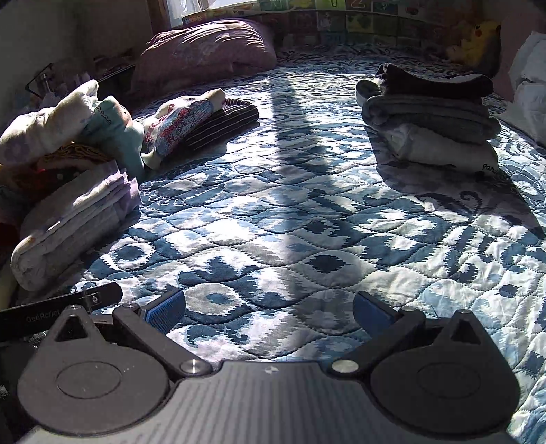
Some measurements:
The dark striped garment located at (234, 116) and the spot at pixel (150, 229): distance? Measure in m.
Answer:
0.298 m
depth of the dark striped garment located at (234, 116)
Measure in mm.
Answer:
490 mm
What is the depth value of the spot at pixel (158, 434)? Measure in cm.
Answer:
3.1 cm
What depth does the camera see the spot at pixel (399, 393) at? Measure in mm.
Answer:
42 mm
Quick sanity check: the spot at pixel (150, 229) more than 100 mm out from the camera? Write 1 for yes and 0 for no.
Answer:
1
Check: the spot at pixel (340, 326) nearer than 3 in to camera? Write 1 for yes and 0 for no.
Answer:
0
